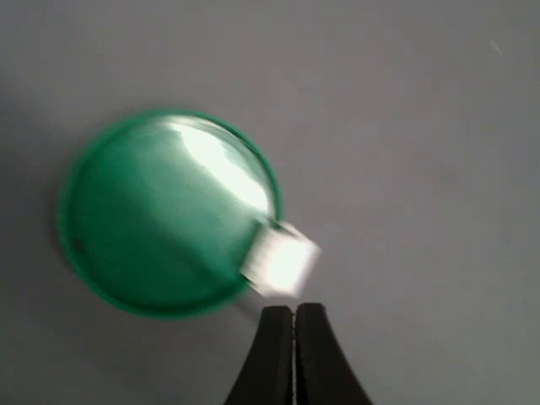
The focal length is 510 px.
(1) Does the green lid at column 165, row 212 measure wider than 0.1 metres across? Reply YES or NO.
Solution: NO
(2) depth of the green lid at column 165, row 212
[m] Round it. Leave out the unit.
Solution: 0.21
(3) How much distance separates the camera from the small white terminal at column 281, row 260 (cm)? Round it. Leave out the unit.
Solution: 22
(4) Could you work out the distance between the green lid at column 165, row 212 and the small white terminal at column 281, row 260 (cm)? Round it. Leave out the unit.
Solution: 5
